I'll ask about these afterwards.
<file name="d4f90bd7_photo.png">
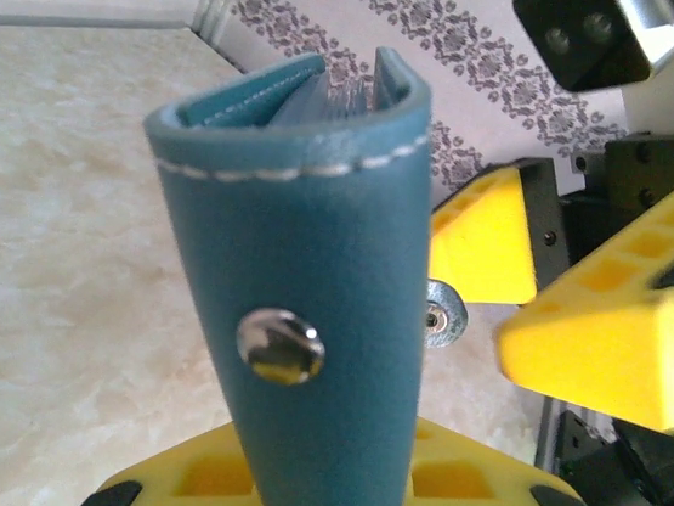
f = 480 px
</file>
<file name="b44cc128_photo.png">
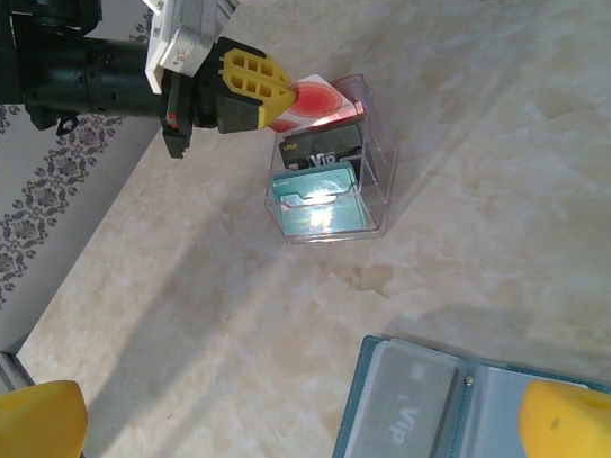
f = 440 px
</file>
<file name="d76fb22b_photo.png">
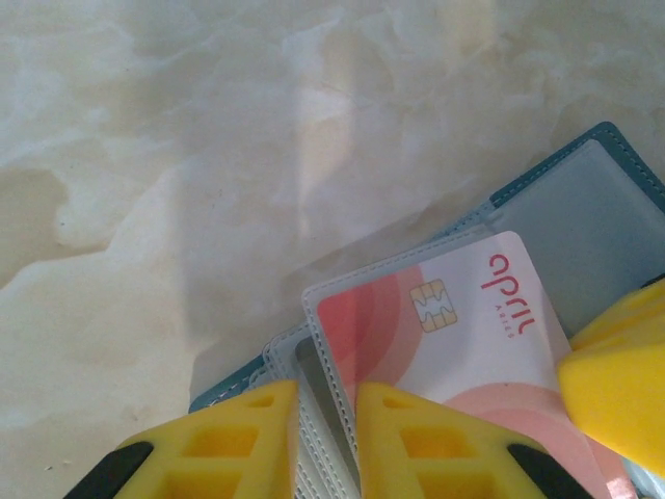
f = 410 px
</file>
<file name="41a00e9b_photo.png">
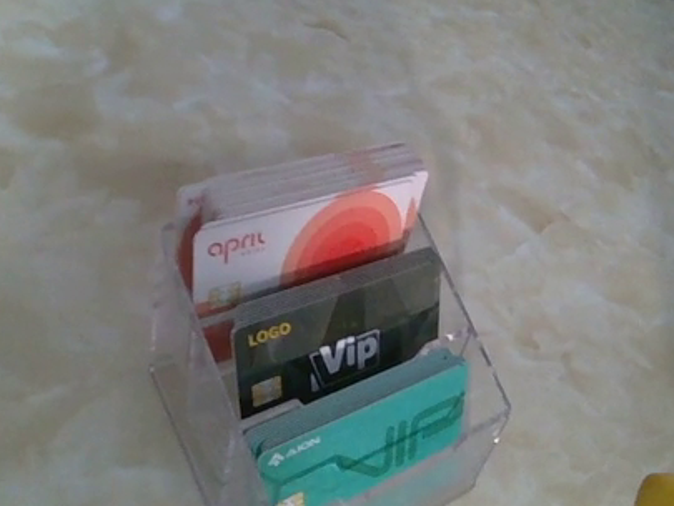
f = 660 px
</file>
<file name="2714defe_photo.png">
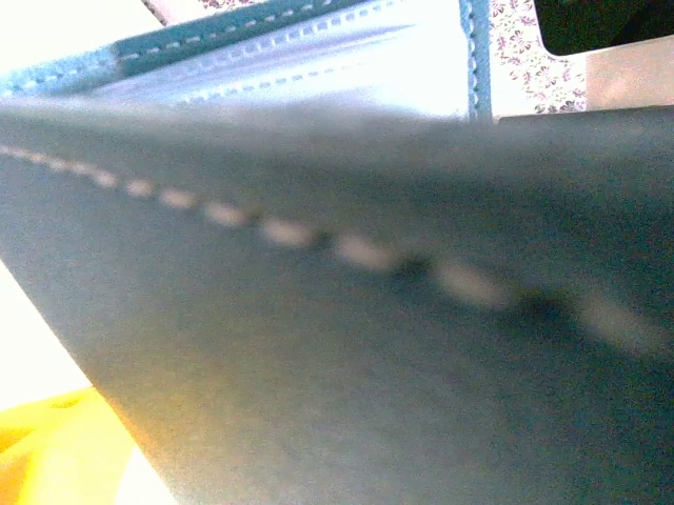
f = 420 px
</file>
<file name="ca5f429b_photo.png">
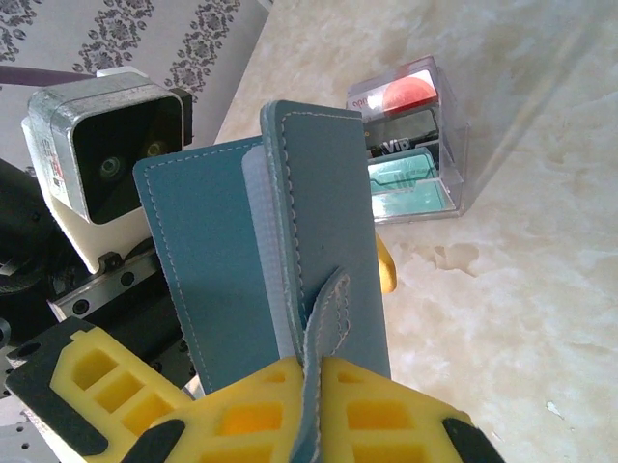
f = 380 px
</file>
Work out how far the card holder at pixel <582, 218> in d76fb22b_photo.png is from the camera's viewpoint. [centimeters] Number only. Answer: 12.3
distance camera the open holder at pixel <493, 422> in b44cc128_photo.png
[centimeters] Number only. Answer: 25.6
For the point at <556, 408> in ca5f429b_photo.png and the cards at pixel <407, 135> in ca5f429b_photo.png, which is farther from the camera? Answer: cards at pixel <407, 135> in ca5f429b_photo.png
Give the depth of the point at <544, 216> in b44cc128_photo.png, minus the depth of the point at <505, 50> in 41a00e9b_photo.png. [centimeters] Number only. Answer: -15.5
